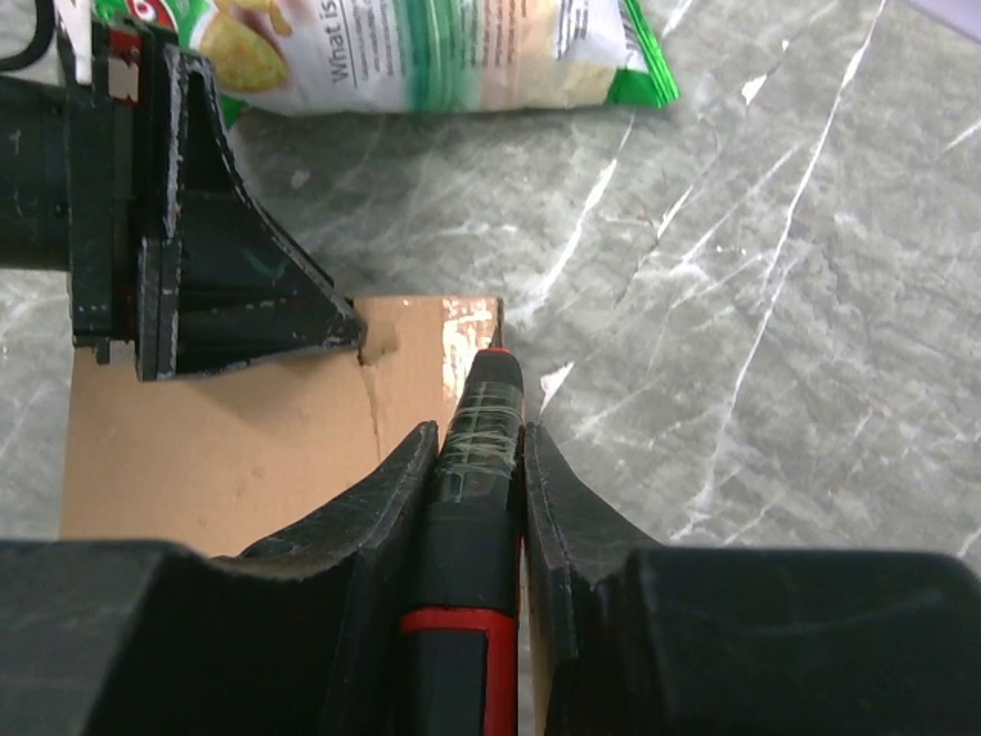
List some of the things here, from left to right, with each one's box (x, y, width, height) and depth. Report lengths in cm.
1. brown cardboard box: [61, 296, 440, 259], 24.8 cm
2. green snack bag: [94, 0, 585, 115], 24.3 cm

